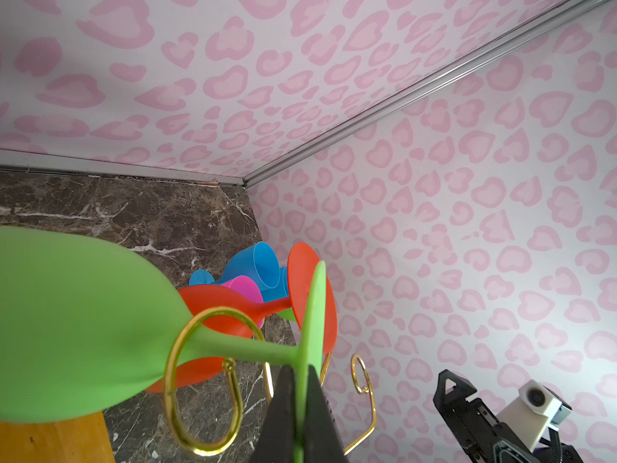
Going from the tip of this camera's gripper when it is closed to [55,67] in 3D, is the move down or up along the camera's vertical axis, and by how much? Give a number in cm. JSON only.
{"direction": "up", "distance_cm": 21.2}

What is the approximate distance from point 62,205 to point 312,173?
1.973 ft

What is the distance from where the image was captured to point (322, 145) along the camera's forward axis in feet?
2.511

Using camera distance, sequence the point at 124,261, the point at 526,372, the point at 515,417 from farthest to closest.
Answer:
the point at 526,372
the point at 515,417
the point at 124,261

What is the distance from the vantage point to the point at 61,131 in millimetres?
339

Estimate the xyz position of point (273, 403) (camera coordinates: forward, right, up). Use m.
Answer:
(0.074, -0.010, -0.046)

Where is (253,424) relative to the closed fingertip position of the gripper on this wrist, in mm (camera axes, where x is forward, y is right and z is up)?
(456, -114, -336)

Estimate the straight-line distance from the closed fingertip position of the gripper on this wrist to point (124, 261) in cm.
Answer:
8.6

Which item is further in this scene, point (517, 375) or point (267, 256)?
point (517, 375)

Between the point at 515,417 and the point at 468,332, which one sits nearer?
the point at 515,417

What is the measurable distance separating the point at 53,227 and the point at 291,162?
587 mm

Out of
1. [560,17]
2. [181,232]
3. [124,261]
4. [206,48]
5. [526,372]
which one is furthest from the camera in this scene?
[526,372]

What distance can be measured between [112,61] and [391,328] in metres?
0.831

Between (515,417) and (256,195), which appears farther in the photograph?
(256,195)

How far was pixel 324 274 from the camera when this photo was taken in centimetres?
12.2

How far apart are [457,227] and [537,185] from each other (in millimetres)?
189

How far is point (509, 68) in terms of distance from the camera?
0.629 meters

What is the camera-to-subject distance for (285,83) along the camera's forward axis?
45.3 centimetres

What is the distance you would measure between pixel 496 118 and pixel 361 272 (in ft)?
1.639

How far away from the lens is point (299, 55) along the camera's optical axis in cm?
40.1

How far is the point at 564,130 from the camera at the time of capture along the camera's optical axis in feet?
2.021

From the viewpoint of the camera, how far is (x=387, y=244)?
2.528 ft

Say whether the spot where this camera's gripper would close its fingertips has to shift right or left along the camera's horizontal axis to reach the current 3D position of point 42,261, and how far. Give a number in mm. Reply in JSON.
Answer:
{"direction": "left", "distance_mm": 95}

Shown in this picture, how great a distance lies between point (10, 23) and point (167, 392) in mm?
322

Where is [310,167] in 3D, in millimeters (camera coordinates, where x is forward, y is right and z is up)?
(811, 2, 187)

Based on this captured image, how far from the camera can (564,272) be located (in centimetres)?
65.2

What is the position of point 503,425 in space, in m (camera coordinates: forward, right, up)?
(0.380, 0.274, -0.256)
